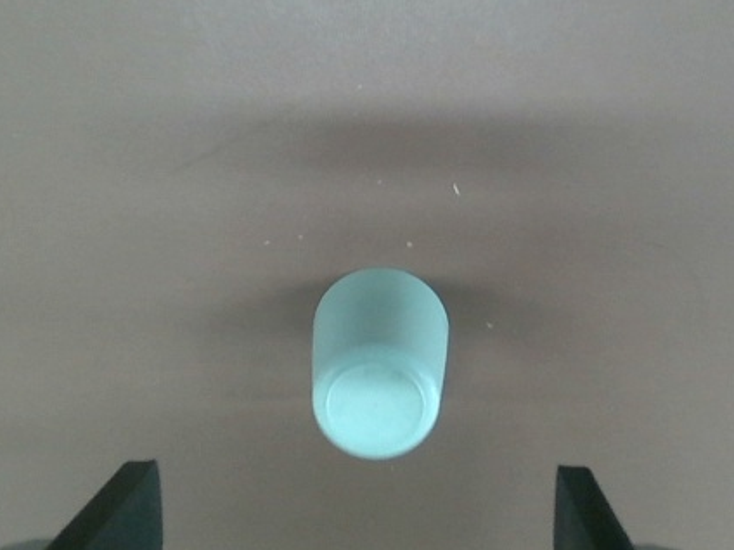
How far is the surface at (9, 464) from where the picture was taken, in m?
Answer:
Estimated at 0.418 metres.
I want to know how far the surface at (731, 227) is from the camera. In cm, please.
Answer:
Around 35.0 centimetres.
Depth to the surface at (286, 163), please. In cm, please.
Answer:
About 35.1 centimetres.
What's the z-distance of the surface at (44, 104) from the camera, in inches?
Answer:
Depth: 13.7 inches.
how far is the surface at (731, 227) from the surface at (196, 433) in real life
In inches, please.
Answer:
Best guess: 12.8 inches.
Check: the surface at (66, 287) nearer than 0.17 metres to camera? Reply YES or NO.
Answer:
NO
